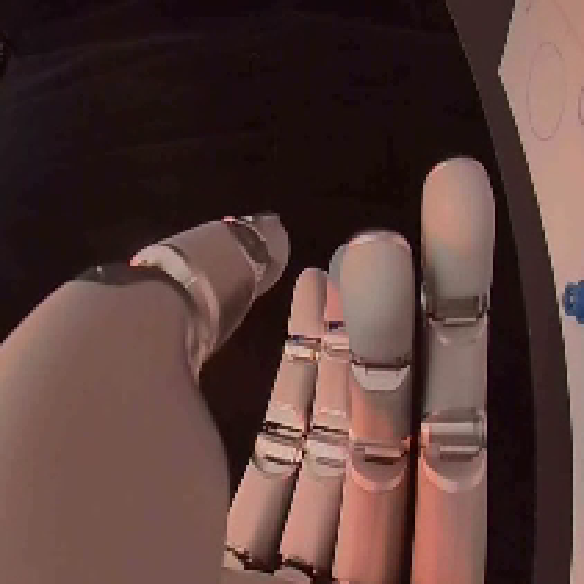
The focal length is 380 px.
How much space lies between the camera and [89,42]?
1.182 metres

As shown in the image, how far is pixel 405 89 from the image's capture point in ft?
3.151

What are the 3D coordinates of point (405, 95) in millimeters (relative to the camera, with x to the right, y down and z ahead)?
(309, -411, 954)

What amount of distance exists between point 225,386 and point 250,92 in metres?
0.647

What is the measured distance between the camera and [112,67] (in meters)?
1.100

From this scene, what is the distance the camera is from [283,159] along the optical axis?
0.895m

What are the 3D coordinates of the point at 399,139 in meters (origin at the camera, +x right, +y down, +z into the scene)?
(0.268, -0.295, 0.901)

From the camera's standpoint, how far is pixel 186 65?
3.457ft

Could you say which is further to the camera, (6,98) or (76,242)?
(6,98)

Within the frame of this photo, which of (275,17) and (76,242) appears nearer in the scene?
(76,242)

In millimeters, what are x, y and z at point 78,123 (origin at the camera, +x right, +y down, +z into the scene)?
(-640, -448, 1022)

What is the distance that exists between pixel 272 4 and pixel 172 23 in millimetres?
337

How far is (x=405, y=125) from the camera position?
36.04 inches

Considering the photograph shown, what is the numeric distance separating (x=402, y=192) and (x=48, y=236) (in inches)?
35.37

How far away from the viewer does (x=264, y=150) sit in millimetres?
909

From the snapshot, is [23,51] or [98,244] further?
[23,51]

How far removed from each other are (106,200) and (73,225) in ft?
0.346

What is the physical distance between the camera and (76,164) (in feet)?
3.142

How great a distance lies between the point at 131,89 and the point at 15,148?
1.480 ft

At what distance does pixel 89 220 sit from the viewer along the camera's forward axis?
2.883ft

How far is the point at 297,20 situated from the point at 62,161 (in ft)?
2.603
